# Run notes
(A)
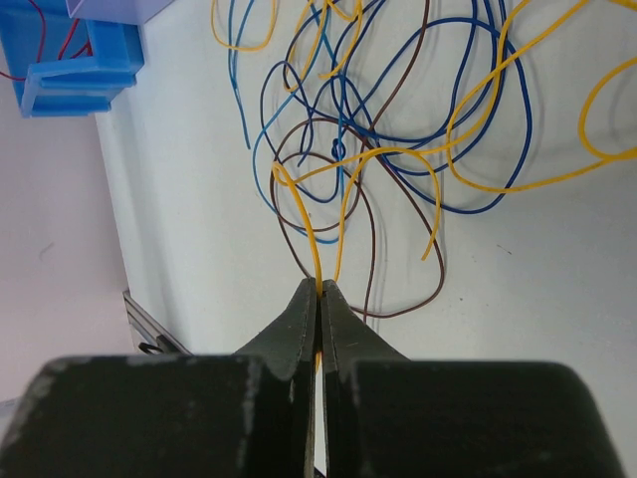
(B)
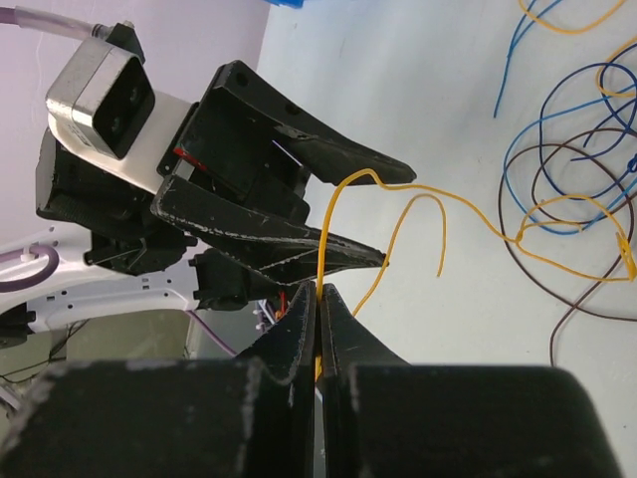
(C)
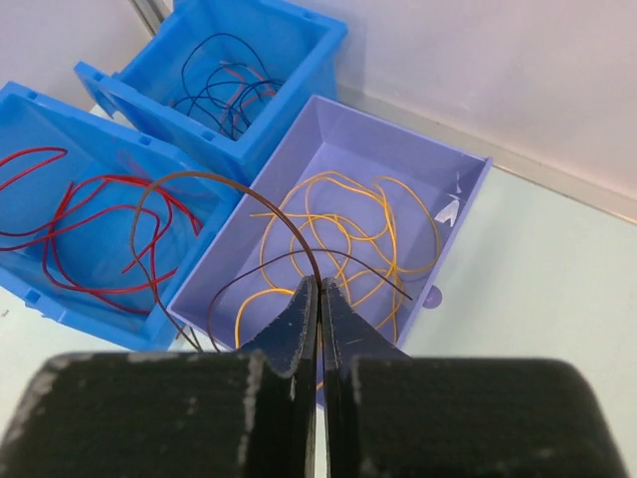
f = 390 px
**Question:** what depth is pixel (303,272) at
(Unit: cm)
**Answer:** 36.5

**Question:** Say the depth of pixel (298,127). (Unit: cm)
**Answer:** 34.8

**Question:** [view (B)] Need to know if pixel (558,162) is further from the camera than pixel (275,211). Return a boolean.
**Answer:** true

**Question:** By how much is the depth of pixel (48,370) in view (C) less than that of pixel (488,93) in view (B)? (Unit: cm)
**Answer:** 31.5

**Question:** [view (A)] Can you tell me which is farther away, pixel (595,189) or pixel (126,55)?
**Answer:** pixel (126,55)

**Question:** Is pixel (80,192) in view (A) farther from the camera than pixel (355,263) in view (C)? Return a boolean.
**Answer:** true

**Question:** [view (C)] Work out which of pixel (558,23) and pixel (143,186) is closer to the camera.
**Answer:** pixel (558,23)

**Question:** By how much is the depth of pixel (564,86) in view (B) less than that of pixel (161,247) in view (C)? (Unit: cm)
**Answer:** 9.8

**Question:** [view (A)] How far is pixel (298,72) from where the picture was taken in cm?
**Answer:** 26.1

